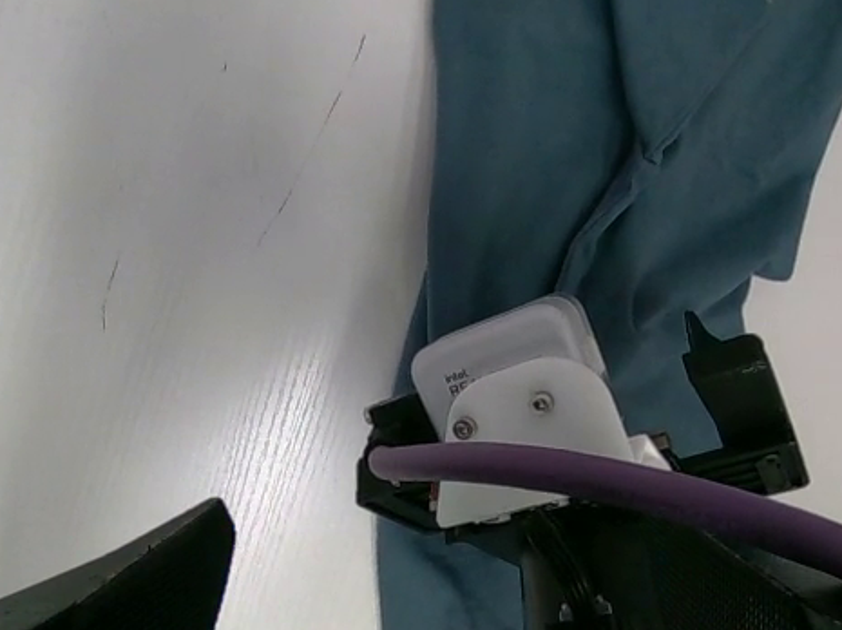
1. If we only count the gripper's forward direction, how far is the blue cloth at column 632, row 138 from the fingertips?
229 millimetres more.
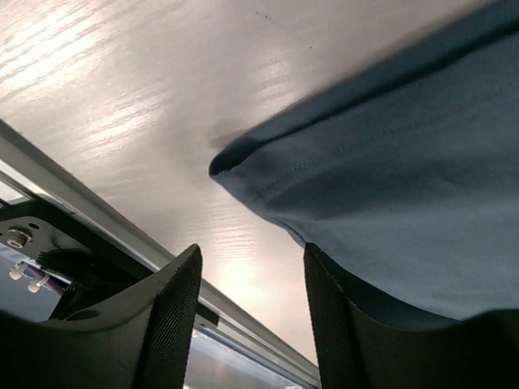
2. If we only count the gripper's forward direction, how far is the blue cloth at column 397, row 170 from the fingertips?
8 millimetres more.
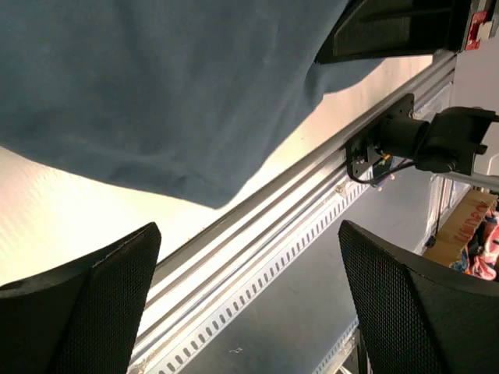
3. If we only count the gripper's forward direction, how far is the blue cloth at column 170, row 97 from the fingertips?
105 millimetres more.
